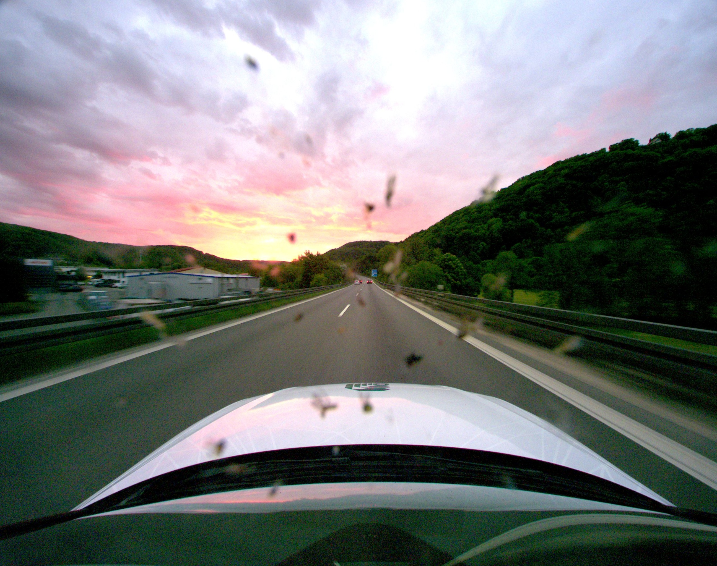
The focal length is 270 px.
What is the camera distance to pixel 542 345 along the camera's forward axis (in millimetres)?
6412

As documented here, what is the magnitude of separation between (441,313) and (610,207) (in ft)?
170

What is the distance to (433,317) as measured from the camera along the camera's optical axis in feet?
37.3

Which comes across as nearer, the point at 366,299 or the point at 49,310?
the point at 366,299

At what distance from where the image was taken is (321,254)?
73.2 m

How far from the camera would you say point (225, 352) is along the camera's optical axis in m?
6.02

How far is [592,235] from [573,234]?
9.70 feet

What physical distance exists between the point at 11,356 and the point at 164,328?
3.67m

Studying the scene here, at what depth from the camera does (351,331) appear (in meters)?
8.43

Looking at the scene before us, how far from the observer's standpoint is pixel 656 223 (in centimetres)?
4634

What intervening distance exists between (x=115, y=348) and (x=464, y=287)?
217ft

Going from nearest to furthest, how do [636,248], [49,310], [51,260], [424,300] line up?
[424,300] → [49,310] → [636,248] → [51,260]

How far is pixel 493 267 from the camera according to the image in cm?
6766

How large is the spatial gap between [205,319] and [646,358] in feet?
38.8

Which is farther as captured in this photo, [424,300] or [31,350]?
[424,300]

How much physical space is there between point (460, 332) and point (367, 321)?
3762 millimetres

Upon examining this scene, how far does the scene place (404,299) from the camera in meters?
22.4

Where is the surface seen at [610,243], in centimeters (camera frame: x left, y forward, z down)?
(-4449, 4832, -675)

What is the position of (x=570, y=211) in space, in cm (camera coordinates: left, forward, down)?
(-3548, 4590, -1175)

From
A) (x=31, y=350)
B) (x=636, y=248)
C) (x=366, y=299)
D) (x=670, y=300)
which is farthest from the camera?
(x=636, y=248)

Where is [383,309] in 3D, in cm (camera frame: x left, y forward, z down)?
(-114, 1506, 154)

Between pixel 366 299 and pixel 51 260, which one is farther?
pixel 51 260

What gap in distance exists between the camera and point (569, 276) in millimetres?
46073
